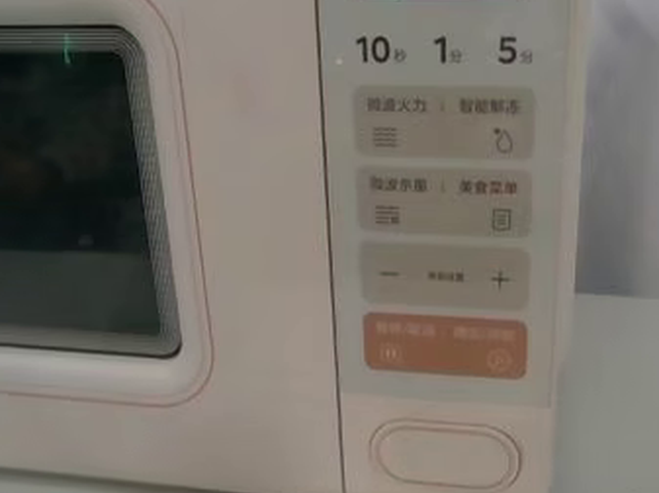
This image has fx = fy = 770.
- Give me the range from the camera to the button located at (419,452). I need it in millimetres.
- 293 mm.
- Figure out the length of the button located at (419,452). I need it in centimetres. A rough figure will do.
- Roughly 6 cm.
